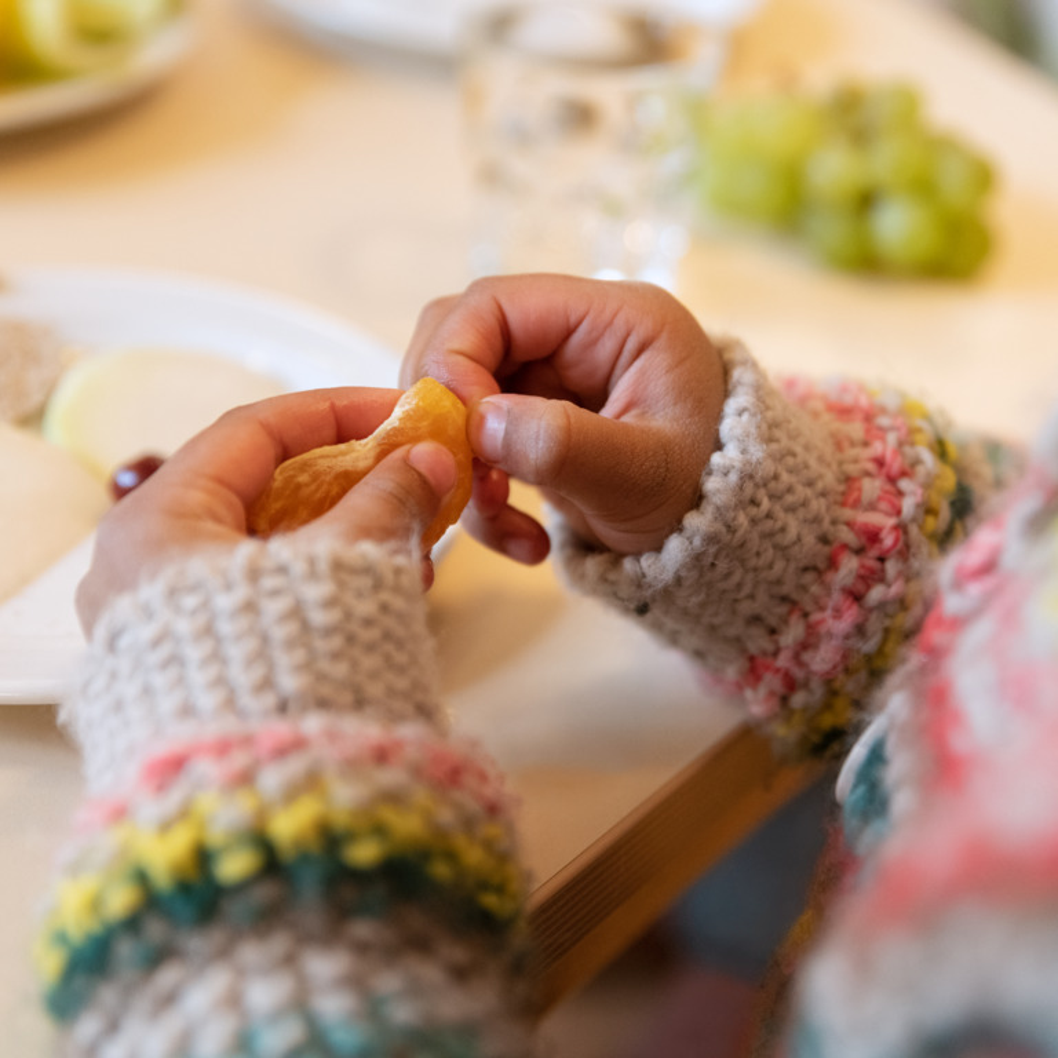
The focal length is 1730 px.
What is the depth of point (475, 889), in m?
0.344
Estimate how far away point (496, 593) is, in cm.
48.4
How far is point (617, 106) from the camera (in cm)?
62.5
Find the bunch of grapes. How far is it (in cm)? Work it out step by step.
Position in the image: (850, 178)
Opposite edges: (701, 131), (982, 219)
Size in pixels = sqrt((982 - 701)**2 + (219 - 131)**2) = 294 px
Actual size ~ 11.0 cm
Distance from the camera = focal length * actual size / size in pixels = 1730 * 11.0 / 294 = 64.7 cm
